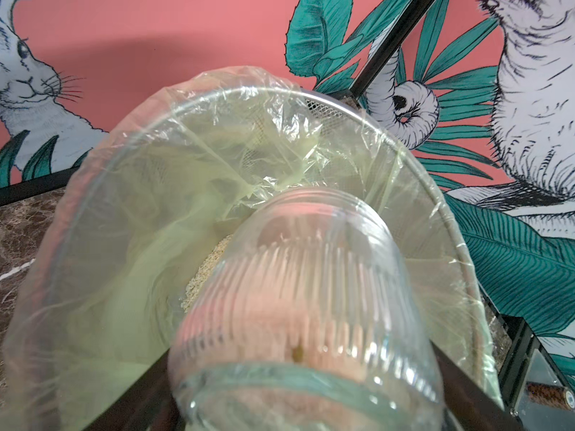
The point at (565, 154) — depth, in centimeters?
around 42 centimeters

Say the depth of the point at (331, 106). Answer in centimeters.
around 19 centimeters

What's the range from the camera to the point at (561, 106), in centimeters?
around 40 centimeters

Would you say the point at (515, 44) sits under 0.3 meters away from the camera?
no

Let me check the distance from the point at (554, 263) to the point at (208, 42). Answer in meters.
around 0.78 meters

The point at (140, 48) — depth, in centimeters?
around 30 centimeters

